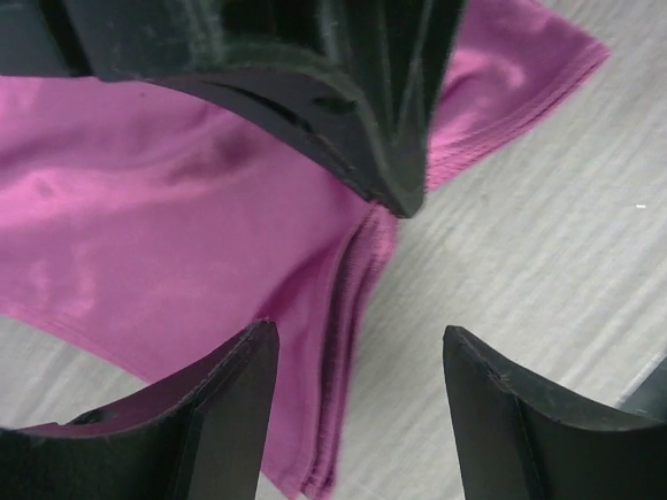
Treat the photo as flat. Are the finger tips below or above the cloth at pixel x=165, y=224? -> below
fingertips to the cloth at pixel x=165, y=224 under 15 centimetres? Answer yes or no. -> yes
